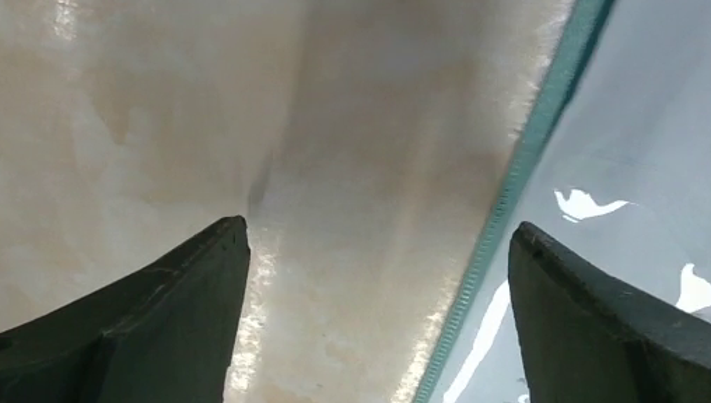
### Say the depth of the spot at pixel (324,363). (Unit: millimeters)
I'd estimate 191 millimeters.

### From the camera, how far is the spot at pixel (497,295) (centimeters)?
17 centimeters.

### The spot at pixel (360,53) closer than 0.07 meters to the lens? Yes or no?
No.

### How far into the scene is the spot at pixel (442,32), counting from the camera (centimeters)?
I'd estimate 13 centimeters.

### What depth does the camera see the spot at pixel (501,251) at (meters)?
Maybe 0.16 meters.

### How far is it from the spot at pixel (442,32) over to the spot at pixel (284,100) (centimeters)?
About 4 centimeters, straight-line.

